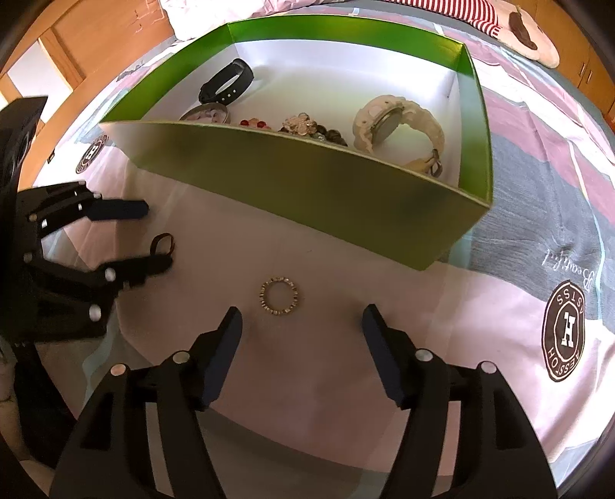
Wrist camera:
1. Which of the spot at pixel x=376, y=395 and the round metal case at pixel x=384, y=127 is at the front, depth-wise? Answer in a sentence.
I'd say the spot at pixel x=376, y=395.
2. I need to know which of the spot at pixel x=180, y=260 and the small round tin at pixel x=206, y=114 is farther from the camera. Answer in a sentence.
The farther one is the small round tin at pixel x=206, y=114.
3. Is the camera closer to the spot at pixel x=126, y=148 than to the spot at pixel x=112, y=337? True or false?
False
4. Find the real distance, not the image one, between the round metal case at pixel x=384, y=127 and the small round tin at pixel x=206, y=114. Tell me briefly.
Roughly 6.9 inches in a straight line.
